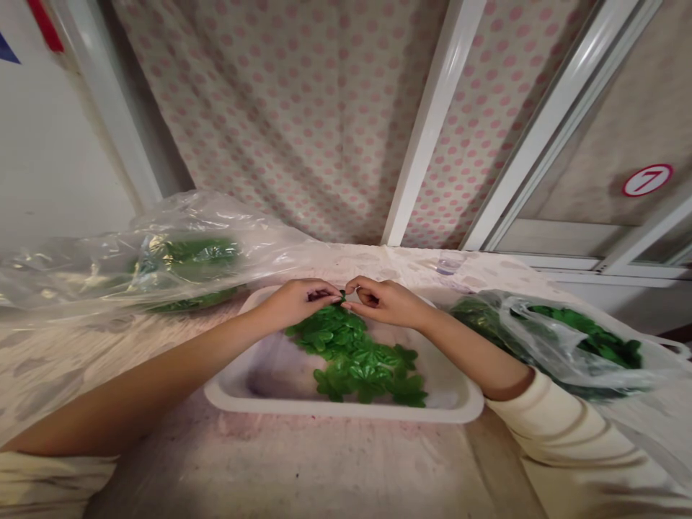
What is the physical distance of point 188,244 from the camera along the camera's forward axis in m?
0.303

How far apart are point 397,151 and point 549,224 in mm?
1494

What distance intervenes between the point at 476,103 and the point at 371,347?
80.2 cm

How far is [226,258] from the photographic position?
0.317 metres

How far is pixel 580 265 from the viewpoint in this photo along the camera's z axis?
924 millimetres

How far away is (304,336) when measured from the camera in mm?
329

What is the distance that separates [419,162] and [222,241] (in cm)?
56.3

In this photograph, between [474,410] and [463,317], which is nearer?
[474,410]

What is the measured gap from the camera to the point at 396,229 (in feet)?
2.436

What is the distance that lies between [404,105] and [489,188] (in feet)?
1.365

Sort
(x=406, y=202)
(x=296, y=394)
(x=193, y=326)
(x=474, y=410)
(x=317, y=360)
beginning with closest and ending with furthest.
(x=474, y=410) → (x=296, y=394) → (x=317, y=360) → (x=193, y=326) → (x=406, y=202)

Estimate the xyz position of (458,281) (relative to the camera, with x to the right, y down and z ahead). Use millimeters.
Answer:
(280, 74, 585)

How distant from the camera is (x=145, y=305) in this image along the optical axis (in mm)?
306

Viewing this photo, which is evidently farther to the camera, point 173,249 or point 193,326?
point 193,326

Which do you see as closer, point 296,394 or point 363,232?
point 296,394

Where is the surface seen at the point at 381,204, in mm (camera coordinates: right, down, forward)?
(118, -247, 775)

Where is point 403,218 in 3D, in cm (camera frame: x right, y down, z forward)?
(17.9, -16.9, 71.7)

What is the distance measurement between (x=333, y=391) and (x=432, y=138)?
2.347 ft

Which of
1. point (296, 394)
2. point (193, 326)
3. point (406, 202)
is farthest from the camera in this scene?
point (406, 202)

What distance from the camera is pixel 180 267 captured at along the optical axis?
0.286 meters

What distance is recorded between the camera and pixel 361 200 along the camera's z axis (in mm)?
769

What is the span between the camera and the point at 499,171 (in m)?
0.721

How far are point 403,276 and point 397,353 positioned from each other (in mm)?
277
